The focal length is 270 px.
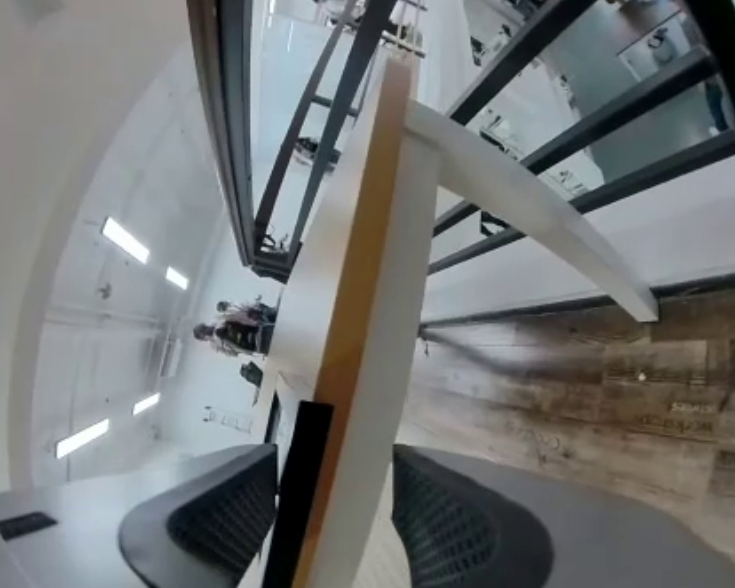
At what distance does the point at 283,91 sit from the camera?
188.42 inches

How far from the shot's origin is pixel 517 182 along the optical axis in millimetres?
253

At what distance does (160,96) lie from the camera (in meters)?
3.130

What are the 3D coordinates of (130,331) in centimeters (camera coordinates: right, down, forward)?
(-450.3, 66.3, 391.2)

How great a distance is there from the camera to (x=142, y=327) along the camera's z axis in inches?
171.08

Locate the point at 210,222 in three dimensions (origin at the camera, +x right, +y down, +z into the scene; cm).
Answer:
(-427.6, -203.9, 652.9)

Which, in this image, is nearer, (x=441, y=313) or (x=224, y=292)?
(x=441, y=313)

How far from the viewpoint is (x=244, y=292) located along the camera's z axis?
6.424 meters

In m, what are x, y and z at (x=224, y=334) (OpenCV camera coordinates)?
(-1.349, 0.381, 2.290)

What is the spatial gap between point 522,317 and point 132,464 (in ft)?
21.778

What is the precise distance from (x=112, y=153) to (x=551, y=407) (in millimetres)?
5030

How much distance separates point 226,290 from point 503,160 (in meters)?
7.125

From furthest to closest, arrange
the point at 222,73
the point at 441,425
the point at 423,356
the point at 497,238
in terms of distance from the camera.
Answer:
the point at 423,356 > the point at 441,425 > the point at 497,238 > the point at 222,73

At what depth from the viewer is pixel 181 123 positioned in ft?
13.209

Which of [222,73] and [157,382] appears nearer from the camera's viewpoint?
[222,73]

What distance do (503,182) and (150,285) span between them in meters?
6.201

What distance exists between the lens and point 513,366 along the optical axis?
837 millimetres

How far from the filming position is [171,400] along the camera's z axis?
18.057ft

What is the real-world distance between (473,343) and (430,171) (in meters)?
0.981

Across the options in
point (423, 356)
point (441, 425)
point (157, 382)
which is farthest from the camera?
point (157, 382)

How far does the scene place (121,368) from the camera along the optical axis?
12.167 ft

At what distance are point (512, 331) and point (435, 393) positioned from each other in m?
0.500

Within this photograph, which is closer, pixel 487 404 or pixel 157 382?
pixel 487 404
